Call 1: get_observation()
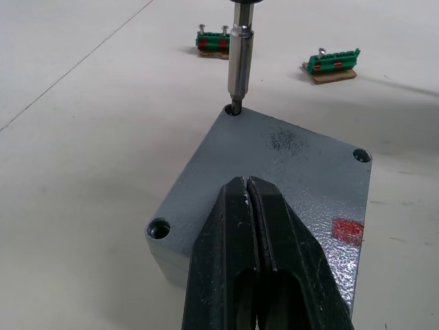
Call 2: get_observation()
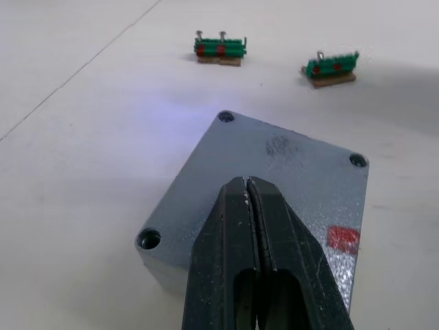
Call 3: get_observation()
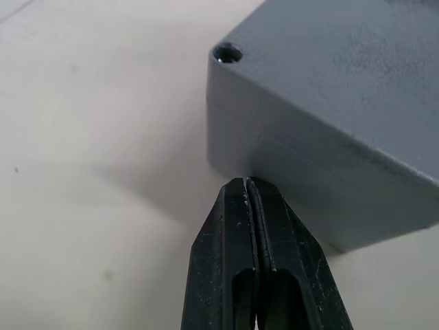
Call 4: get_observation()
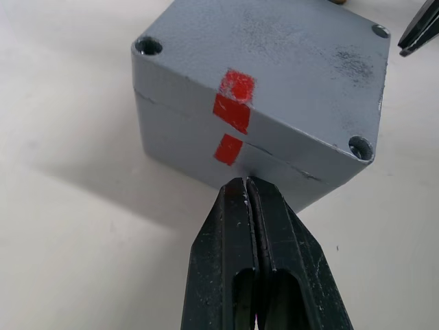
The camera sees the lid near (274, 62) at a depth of 8.3 centimetres.
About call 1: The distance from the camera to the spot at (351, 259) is 9.2 centimetres.
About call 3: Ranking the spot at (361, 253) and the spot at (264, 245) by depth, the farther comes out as the spot at (361, 253).
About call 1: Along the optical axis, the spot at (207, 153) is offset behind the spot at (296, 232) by 5.0 centimetres.
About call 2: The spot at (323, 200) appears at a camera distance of 11.0 centimetres.
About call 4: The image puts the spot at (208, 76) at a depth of 7.5 centimetres.
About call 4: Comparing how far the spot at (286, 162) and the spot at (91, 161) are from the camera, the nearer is the spot at (286, 162).
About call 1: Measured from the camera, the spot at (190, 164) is 11.5 centimetres away.
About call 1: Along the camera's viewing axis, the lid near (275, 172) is 11.2 centimetres out.
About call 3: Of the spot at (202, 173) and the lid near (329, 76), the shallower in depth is the lid near (329, 76).
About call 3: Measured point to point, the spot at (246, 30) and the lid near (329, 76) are 2.6 centimetres apart.
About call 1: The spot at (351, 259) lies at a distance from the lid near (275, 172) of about 4.2 centimetres.
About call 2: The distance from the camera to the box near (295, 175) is 11.7 centimetres.
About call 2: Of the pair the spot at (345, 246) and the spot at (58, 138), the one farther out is the spot at (58, 138).
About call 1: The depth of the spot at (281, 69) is 25.7 centimetres.
